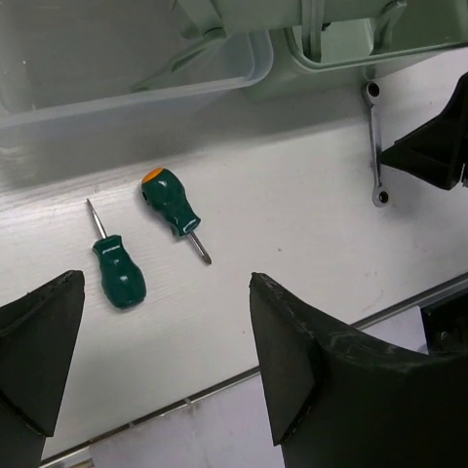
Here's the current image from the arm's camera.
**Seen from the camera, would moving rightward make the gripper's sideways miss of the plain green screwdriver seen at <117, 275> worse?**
Yes

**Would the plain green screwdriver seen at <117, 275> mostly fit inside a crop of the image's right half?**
No

